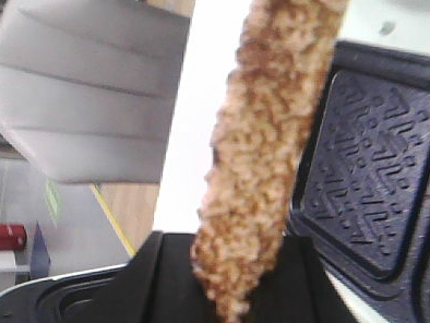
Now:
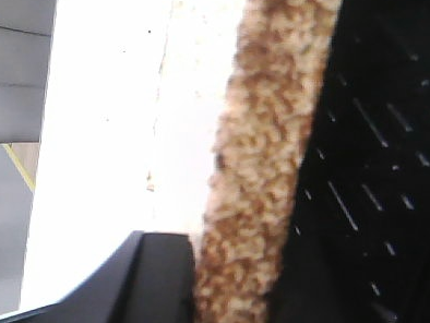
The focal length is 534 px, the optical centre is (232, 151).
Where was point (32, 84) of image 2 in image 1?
[137, 136]
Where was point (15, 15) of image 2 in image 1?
[128, 79]
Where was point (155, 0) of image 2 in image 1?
hidden
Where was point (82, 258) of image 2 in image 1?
hidden
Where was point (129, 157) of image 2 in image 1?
hidden
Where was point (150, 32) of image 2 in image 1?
hidden
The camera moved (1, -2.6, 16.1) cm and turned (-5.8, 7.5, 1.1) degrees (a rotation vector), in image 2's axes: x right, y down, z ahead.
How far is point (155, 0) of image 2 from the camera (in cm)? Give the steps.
In image 1: hidden, so can't triangulate
Depth by eye ≈ 36.2 cm
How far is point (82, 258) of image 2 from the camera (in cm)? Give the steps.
In image 1: hidden, so can't triangulate
Depth by eye ≈ 46.0 cm
